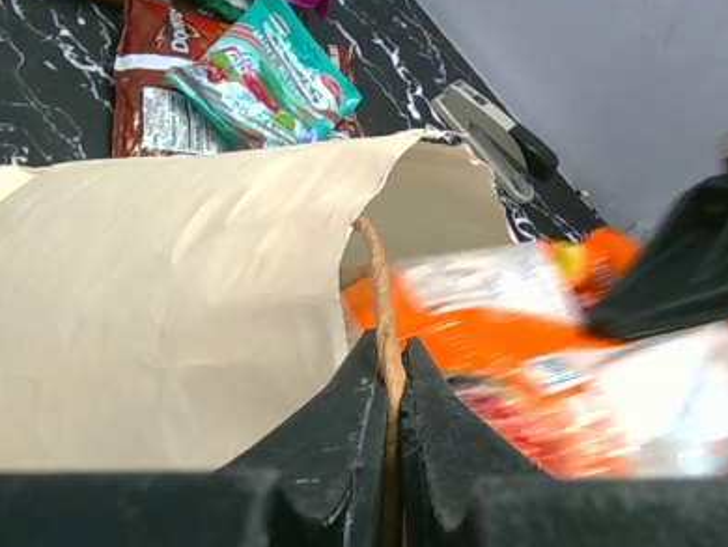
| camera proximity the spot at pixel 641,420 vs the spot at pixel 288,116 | The spot at pixel 641,420. |
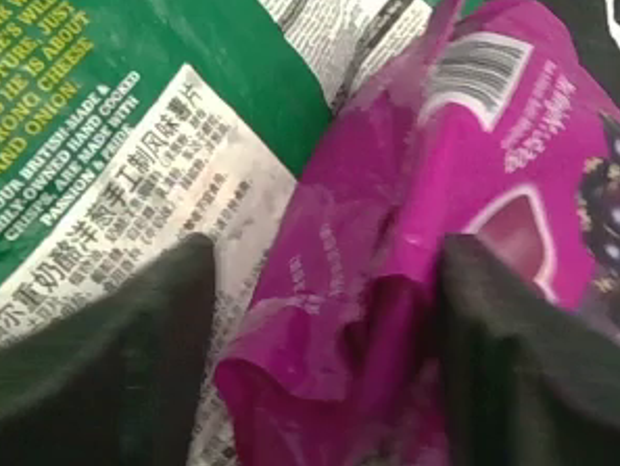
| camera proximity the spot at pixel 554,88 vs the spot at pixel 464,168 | The spot at pixel 464,168. |
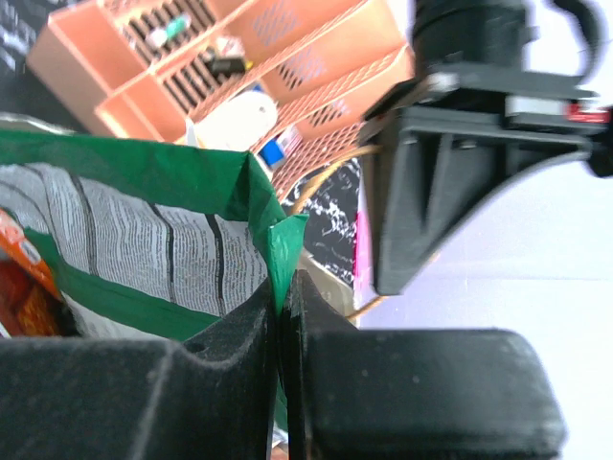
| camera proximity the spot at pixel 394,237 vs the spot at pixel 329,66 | The spot at pixel 394,237. |
